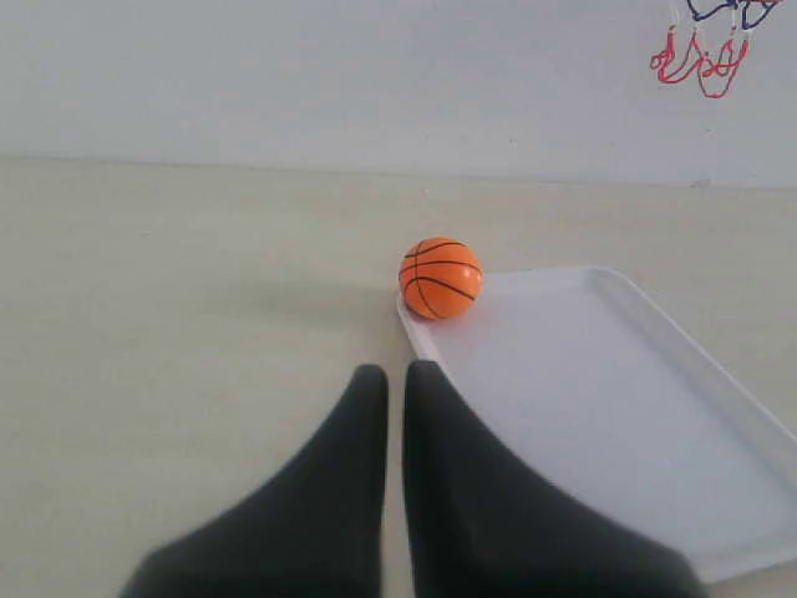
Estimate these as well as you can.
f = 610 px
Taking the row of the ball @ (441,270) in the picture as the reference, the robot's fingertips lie below it.
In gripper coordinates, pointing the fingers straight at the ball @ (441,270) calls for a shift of 0.029m right and 0.075m down.
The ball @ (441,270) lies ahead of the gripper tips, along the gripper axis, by 0.291m.
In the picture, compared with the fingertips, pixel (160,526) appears lower.
